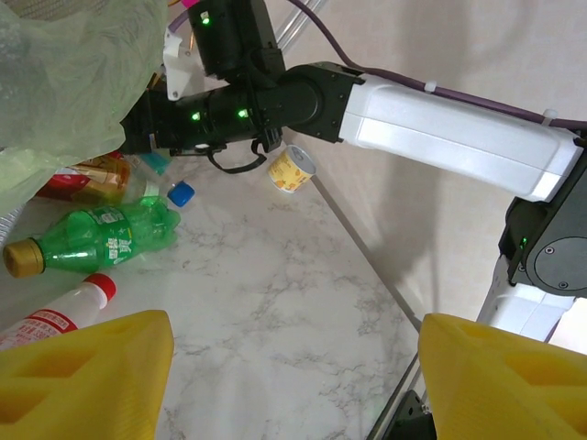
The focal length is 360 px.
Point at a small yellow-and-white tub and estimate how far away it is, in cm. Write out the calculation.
Location: (292, 170)
Edge pixels: (278, 156), (304, 182)
Apparent span = √((304 - 278)² + (182 - 156)²) = 37 px
True span ≈ 6.9 cm
Depth = focal length × true span / apparent span = 360 × 6.9 / 37 = 67.1 cm
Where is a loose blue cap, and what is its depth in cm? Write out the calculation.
Location: (182, 193)
Edge pixels: (172, 202), (189, 185)
Apparent span = √((189 - 172)² + (202 - 185)²) = 24 px
True span ≈ 3.0 cm
Depth = focal length × true span / apparent span = 360 × 3.0 / 24 = 45.0 cm
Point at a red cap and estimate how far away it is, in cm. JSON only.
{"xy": [103, 285], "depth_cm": 32.9}
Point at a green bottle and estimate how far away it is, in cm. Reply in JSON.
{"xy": [101, 234], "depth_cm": 32.6}
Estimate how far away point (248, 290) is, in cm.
48.7
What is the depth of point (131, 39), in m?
0.131
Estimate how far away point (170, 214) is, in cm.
40.2
